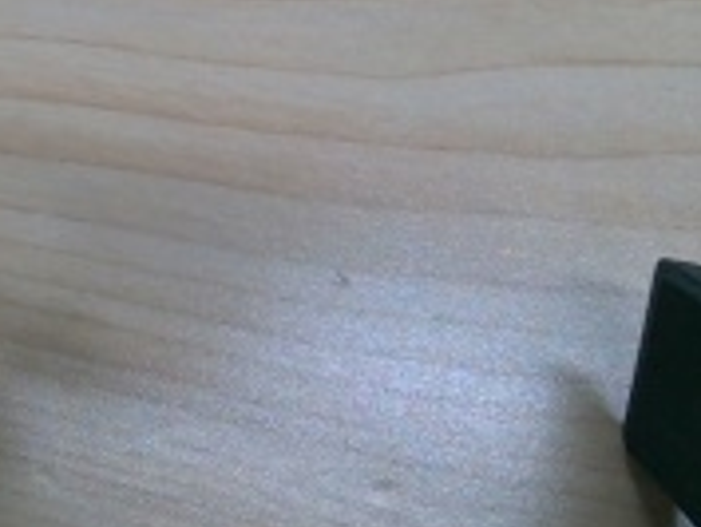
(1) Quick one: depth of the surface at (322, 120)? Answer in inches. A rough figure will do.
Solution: 5 inches
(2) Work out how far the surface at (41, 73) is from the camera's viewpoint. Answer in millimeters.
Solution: 121 millimeters
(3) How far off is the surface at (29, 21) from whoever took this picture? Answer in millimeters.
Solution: 126 millimeters
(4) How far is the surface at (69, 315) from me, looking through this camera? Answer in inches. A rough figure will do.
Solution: 4 inches
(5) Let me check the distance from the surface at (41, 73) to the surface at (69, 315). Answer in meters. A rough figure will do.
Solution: 0.04 meters
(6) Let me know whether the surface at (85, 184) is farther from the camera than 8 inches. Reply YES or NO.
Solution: NO
